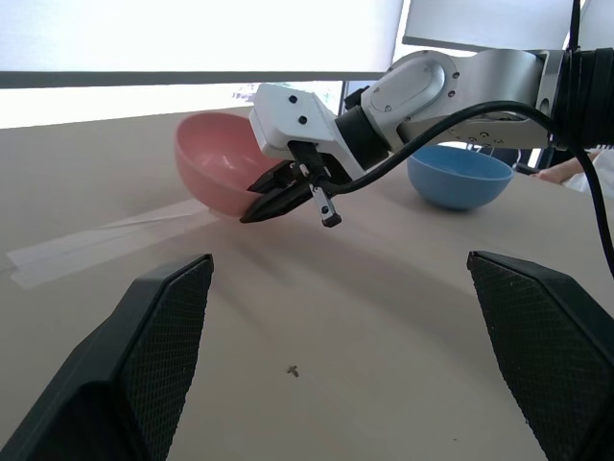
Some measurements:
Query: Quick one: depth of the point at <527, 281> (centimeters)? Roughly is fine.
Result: 8 centimeters
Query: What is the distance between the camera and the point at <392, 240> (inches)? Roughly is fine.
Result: 15 inches
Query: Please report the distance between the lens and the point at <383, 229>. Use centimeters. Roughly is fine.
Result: 41 centimeters
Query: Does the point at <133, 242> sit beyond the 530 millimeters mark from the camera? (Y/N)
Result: N
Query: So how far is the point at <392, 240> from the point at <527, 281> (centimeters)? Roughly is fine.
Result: 32 centimeters
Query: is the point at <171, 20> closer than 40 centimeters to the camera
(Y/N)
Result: N
